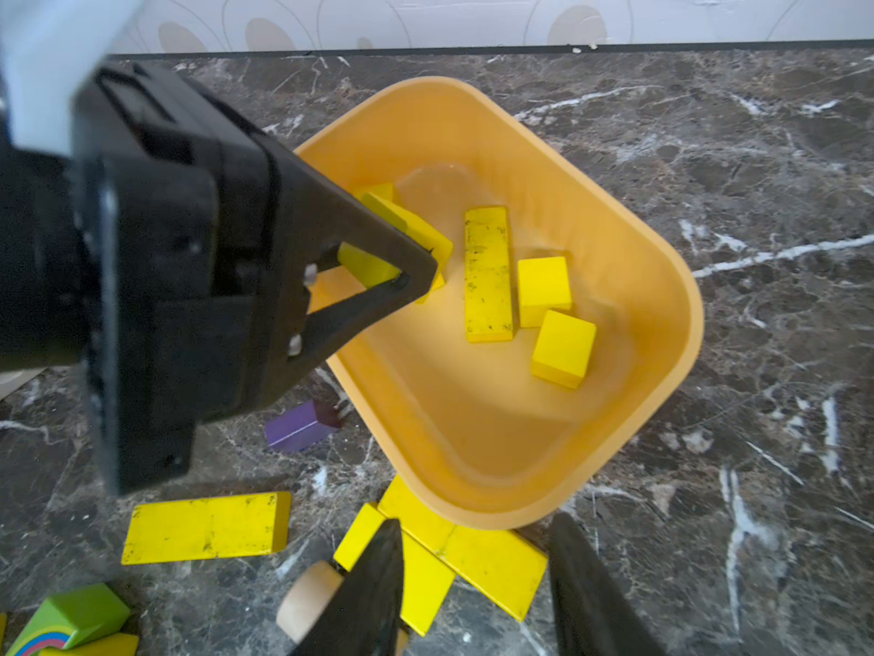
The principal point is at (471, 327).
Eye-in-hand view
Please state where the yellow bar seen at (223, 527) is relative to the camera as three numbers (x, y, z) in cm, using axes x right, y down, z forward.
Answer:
[-14.2, 10.7, 20.7]
